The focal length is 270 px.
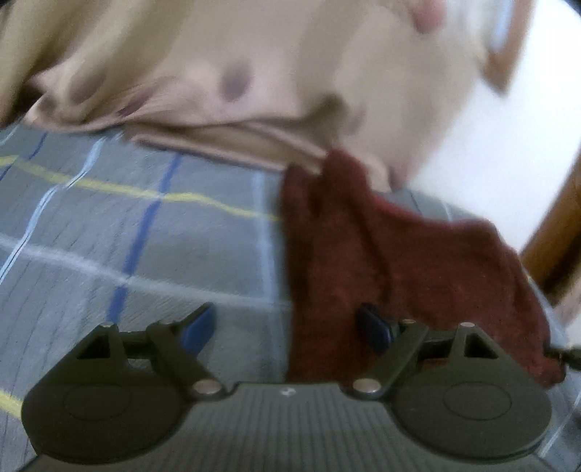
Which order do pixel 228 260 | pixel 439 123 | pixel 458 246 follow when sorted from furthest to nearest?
pixel 439 123 > pixel 458 246 > pixel 228 260

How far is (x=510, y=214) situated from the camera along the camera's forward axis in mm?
609

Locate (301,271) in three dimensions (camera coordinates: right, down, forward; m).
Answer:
(0.010, 0.021, 0.202)

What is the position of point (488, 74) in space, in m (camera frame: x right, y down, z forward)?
(0.421, -0.356, 0.368)

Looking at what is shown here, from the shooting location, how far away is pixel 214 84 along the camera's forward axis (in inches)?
14.44

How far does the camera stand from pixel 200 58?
346 millimetres

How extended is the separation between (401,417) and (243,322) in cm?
12.9

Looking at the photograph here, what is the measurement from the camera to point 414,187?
0.529m

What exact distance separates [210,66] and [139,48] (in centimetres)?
12.8

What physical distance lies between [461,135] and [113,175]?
2.023ft

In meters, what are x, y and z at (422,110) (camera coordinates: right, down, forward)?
(0.252, -0.250, 0.421)

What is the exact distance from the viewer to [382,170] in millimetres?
485

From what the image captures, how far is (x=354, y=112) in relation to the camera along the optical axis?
0.408m

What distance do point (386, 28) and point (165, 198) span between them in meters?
0.379

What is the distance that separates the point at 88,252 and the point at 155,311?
0.223 feet

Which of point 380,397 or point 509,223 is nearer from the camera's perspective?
point 380,397

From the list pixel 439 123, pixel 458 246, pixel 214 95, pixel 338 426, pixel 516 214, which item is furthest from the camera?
pixel 516 214

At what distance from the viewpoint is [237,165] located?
0.334 m

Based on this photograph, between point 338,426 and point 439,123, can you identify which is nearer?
point 338,426

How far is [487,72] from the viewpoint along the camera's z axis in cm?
36.6

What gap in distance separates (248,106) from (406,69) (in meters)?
0.291

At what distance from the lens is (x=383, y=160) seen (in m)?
0.484

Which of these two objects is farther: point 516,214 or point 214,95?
point 516,214
